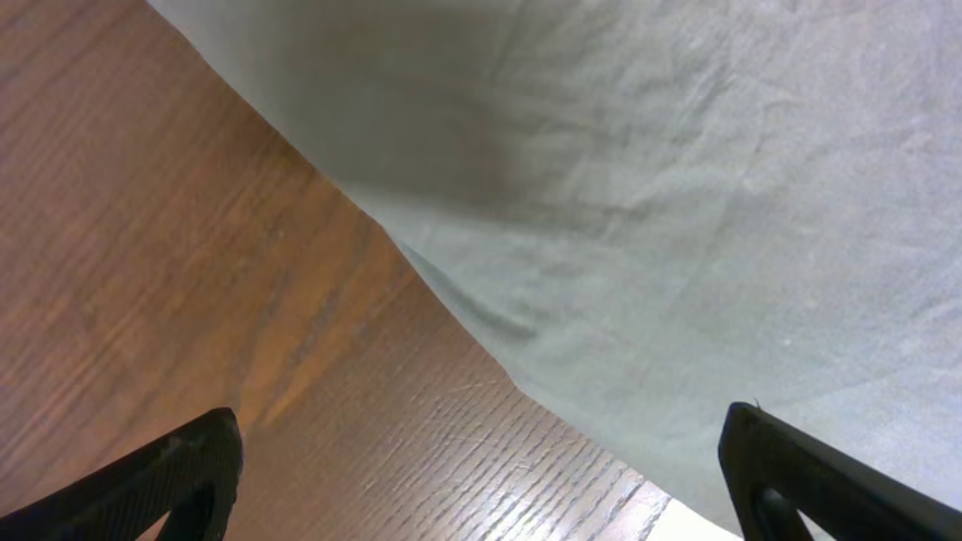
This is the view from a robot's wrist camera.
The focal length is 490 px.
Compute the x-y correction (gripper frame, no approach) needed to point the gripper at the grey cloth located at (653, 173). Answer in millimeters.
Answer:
right 66 mm / up 27 mm
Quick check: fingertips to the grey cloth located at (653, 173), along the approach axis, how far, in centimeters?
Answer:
11.2 cm
